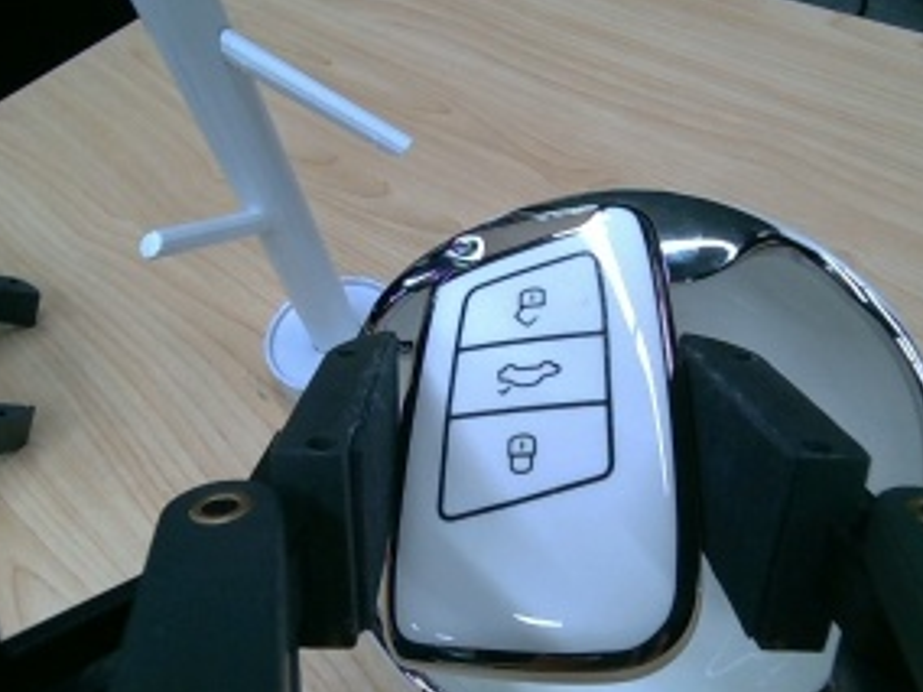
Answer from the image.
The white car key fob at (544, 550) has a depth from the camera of 9 centimetres.
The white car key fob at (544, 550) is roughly 4 centimetres across.
